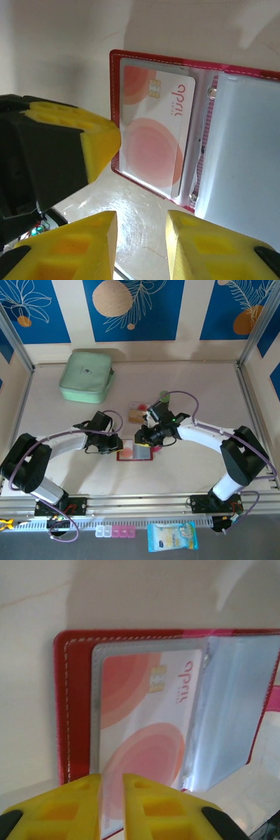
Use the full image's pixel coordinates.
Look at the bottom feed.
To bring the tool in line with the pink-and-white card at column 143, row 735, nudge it right.
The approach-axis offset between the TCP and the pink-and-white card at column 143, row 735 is 1.5 centimetres.
